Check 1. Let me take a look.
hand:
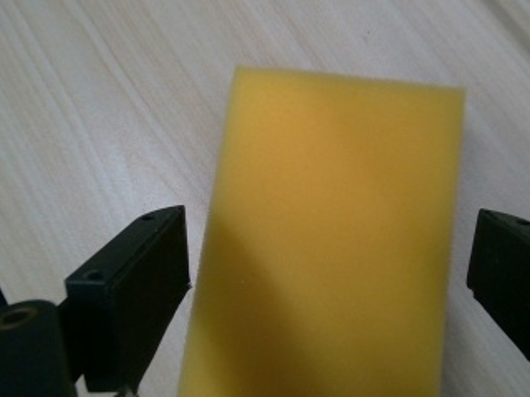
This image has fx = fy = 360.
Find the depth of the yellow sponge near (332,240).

It's roughly 10.3 cm from the lens.

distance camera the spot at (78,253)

Roughly 14.6 cm.

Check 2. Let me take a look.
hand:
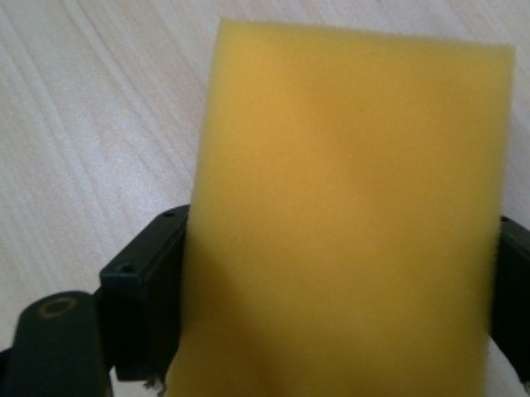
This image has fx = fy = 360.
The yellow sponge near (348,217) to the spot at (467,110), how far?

Around 3.5 cm, point to point.

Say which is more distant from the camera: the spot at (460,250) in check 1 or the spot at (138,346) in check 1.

The spot at (460,250) in check 1 is deeper.

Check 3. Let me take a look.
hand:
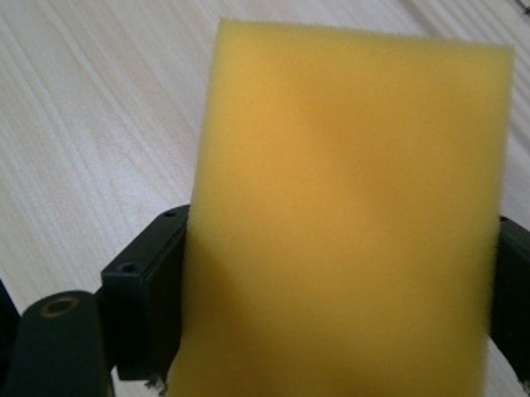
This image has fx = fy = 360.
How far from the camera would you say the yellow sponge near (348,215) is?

The yellow sponge near (348,215) sits about 7.6 cm away.

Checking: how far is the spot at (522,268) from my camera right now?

Around 6.8 cm.

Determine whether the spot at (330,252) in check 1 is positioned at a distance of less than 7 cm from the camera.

no

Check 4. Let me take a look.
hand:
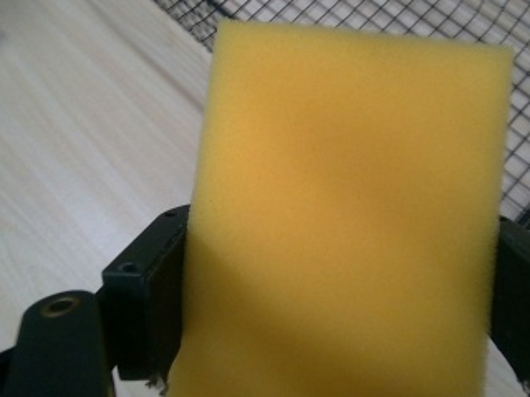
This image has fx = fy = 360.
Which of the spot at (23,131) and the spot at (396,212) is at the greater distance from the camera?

The spot at (23,131).

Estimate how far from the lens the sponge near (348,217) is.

The sponge near (348,217) sits about 7.5 cm away.

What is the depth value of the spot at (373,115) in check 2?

Maybe 7.5 cm.

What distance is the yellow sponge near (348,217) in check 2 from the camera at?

That's 7.5 cm.

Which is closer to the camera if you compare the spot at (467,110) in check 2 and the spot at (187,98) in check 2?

The spot at (467,110) in check 2 sits closer.

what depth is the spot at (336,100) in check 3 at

7.6 cm, roughly.

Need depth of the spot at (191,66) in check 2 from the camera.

Looks like 12.5 cm.

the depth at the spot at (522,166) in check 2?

I'd say 10.6 cm.

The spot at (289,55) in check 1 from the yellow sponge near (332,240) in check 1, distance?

Best guess: 7.9 cm.

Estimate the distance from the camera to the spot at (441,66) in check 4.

Its depth is about 7.3 cm.

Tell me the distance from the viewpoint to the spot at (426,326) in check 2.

It's roughly 7.4 cm from the lens.

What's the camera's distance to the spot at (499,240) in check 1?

Close to 7.9 cm.

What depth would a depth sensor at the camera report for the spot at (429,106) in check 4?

Depth: 7.4 cm.

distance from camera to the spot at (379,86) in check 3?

It's roughly 7.5 cm from the lens.

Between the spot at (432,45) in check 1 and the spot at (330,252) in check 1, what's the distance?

Somewhere around 9.2 cm.

